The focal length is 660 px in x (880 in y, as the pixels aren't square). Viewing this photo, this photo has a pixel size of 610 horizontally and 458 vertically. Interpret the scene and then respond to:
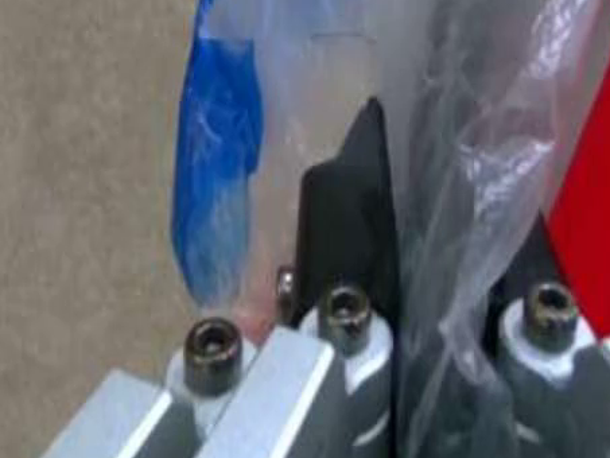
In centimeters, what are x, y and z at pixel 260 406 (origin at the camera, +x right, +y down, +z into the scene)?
(-0.5, 1.5, 7.6)

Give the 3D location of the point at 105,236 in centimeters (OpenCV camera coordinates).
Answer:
(-16.1, 0.3, 54.6)

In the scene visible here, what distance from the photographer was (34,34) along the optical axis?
0.584 meters

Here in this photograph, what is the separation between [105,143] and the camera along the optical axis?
0.572 m

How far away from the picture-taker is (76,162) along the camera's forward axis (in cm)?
55.7

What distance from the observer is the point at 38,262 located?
523 millimetres

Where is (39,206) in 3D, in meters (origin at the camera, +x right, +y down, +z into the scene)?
(-0.210, -0.015, 0.537)

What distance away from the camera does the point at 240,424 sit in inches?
2.91

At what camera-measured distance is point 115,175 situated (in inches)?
22.23

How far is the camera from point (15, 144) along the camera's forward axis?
0.547 meters

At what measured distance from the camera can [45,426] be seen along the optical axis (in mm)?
488

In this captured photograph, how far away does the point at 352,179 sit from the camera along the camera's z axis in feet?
0.372

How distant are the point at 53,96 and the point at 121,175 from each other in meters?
0.080
